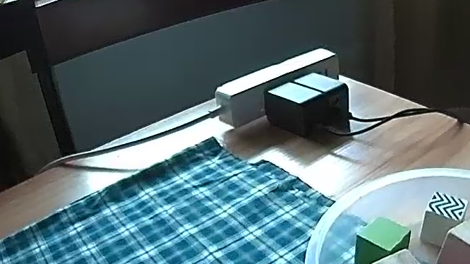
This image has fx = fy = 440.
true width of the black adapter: 4.0 inches
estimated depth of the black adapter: 18.0 inches
